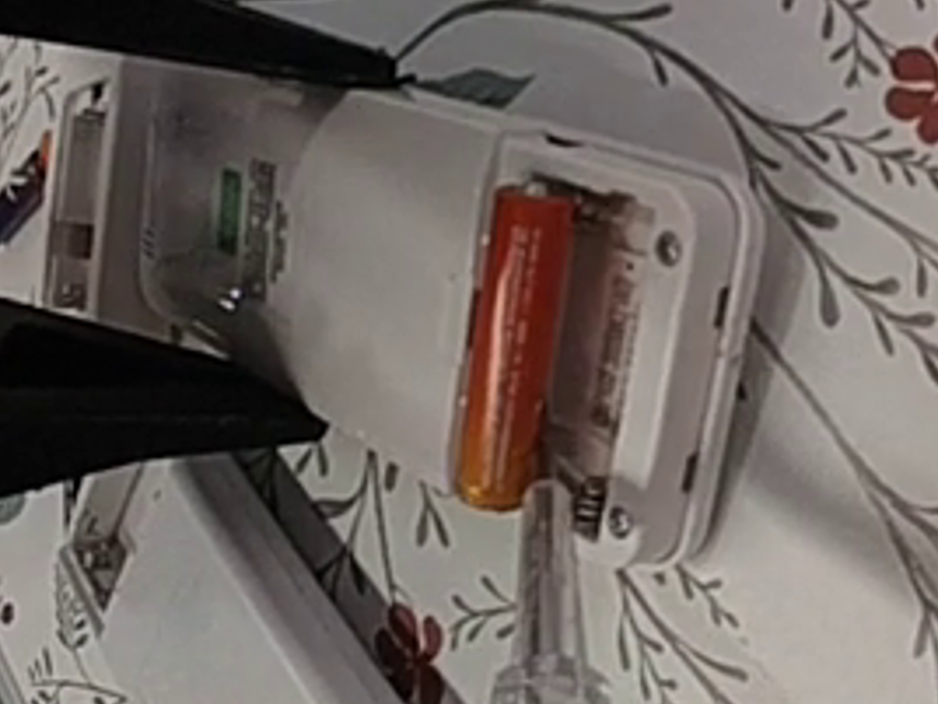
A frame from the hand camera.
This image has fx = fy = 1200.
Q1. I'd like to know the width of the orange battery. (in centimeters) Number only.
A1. 1.1

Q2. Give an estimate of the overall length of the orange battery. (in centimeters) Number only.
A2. 4.3

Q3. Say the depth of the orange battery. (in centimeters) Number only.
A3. 15.0

